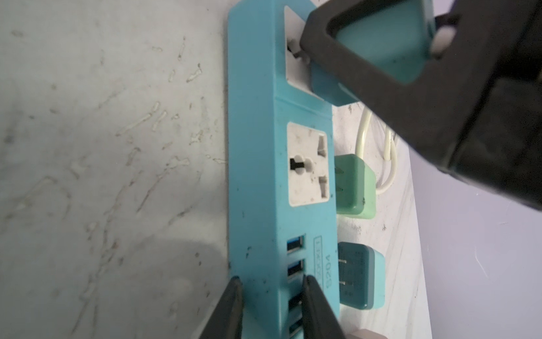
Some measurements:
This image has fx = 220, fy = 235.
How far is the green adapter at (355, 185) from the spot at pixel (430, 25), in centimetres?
approximately 10.3 centimetres
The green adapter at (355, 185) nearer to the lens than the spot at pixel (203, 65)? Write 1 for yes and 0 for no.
0
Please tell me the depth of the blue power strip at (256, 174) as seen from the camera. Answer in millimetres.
approximately 97 millimetres
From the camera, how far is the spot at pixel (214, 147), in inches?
approximately 4.2 inches
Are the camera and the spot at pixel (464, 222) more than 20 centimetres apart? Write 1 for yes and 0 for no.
1
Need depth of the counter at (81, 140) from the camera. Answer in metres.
approximately 0.072 metres
